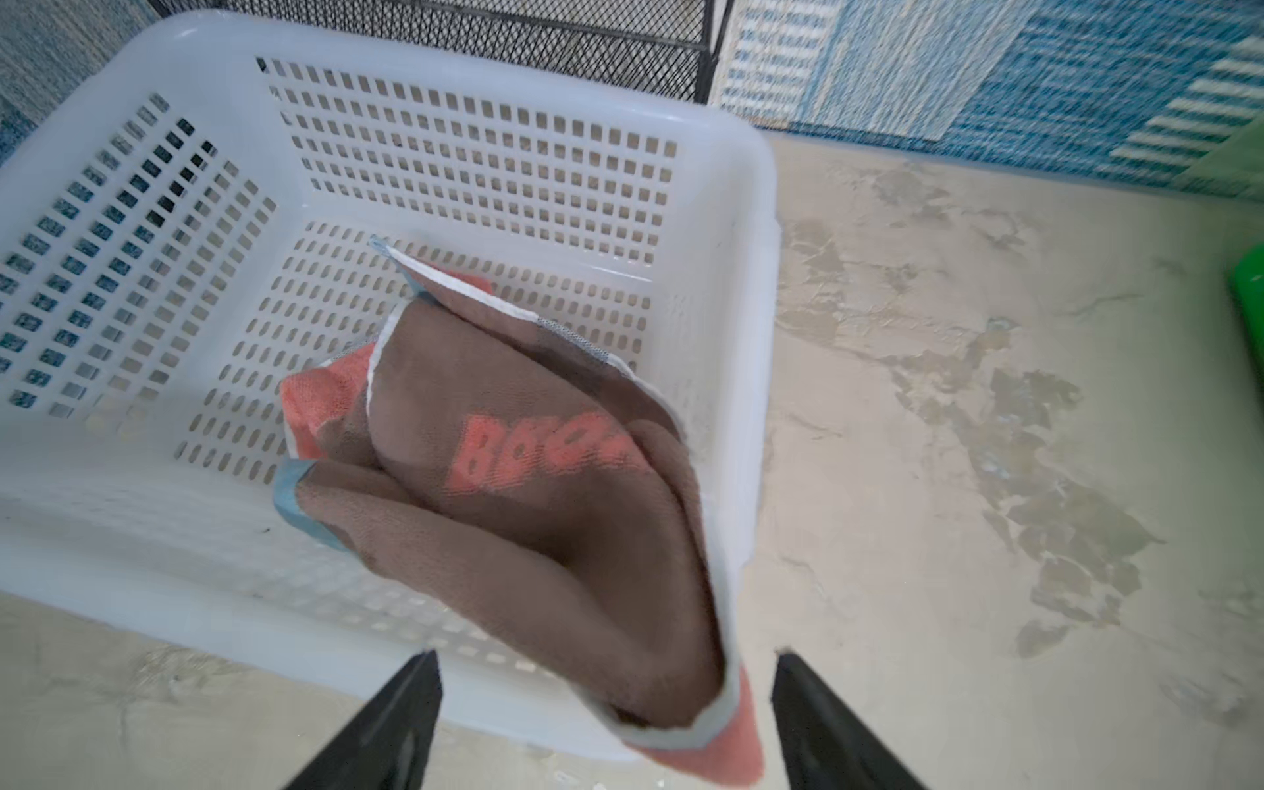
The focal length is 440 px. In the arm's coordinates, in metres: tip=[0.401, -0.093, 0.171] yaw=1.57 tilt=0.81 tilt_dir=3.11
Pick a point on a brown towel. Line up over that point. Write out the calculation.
Brown towel: at (534, 521)
Where the gripper would land: (598, 612)
Gap right in the picture ≈ -0.026 m
Gap up in the picture ≈ 0.028 m
Picture right, in the arm's axes = (cos(yaw), sin(yaw)) = (cos(1.57), sin(1.57)) = (0.001, 1.000)
Picture up, in the arm's axes = (-sin(yaw), cos(yaw)) = (-1.000, 0.001)
Move = gap right * picture right + gap up * picture up = -0.026 * (0.001, 1.000) + 0.028 * (-1.000, 0.001) = (-0.028, -0.026) m
New position = tip + move = (0.401, -0.093) + (-0.028, -0.026) = (0.373, -0.119) m
Distance to move = sqrt((-0.028)^2 + (-0.026)^2) = 0.038 m
Lined up already (within 0.02 m)? 0.038 >= 0.02, so no
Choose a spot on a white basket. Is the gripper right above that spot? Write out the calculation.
White basket: at (171, 560)
Where the gripper would land: (598, 612)
Gap right in the picture ≈ -0.153 m
Gap up in the picture ≈ 0.014 m
Picture right, in the arm's axes = (cos(yaw), sin(yaw)) = (cos(1.57), sin(1.57)) = (0.001, 1.000)
Picture up, in the arm's axes = (-sin(yaw), cos(yaw)) = (-1.000, 0.001)
Move = gap right * picture right + gap up * picture up = -0.153 * (0.001, 1.000) + 0.014 * (-1.000, 0.001) = (-0.014, -0.153) m
New position = tip + move = (0.401, -0.093) + (-0.014, -0.153) = (0.387, -0.246) m
Distance to move = sqrt((-0.014)^2 + (-0.153)^2) = 0.154 m
Lined up (within 0.02 m)? 0.154 >= 0.02, so no
